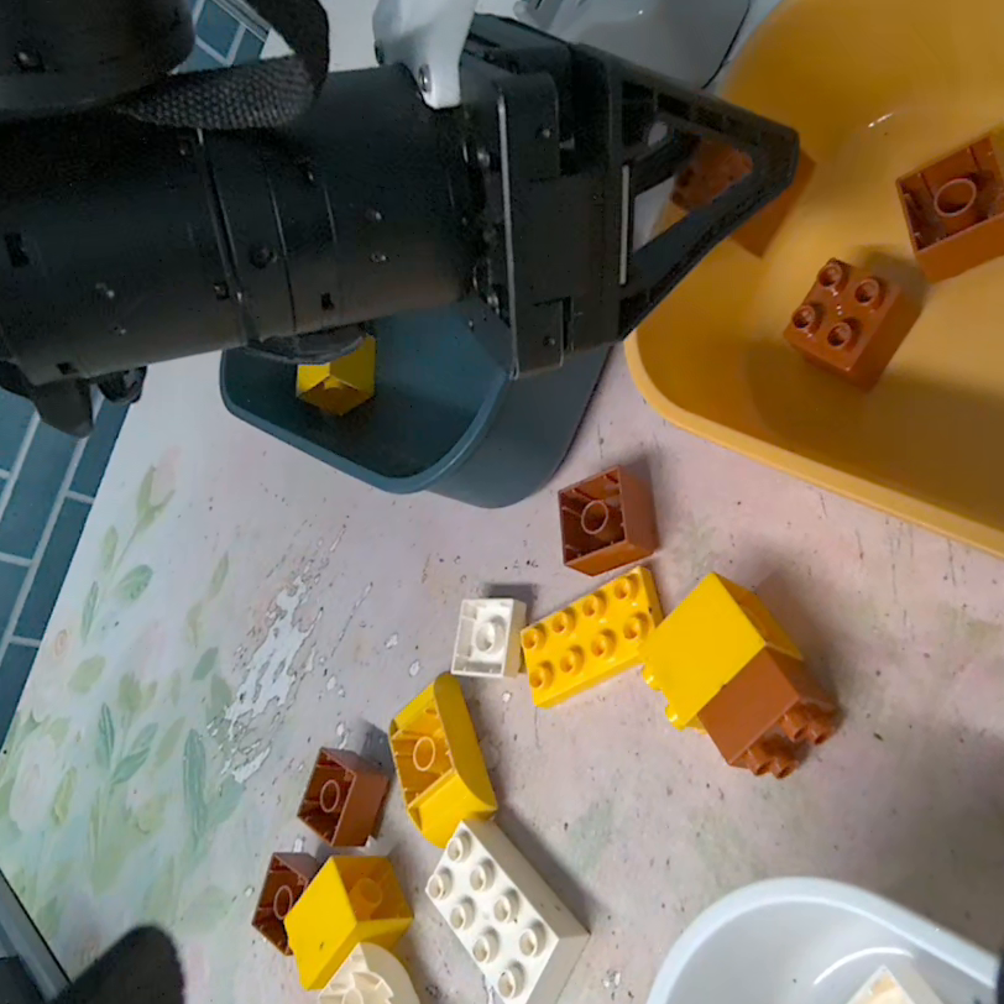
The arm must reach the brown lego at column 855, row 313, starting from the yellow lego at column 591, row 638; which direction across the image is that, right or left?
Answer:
Right
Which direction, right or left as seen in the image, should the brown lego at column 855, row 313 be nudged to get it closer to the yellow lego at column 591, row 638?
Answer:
Left
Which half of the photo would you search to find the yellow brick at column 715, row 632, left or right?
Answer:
Right
